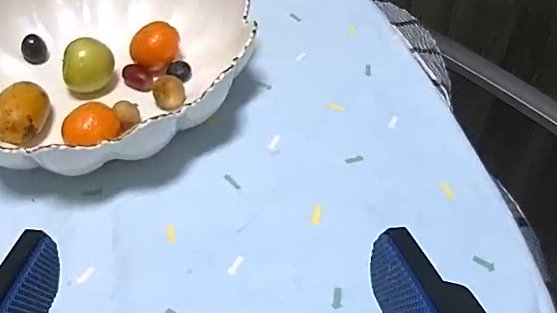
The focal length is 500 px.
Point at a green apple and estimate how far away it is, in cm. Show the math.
Pixel: (89, 64)
Edge pixels: (62, 67), (115, 67)
Span in pixels = 115 - 62 = 53 px
Real span ≈ 4.6 cm
Distance from the camera = focal length · real span / span in pixels = 500 · 4.6 / 53 = 43.4 cm
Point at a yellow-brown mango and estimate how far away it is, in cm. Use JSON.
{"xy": [21, 113], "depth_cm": 37.0}
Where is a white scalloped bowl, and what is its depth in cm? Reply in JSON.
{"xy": [215, 20], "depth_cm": 45.6}
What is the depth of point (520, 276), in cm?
25.5
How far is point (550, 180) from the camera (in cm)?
47.6
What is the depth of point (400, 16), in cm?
50.5
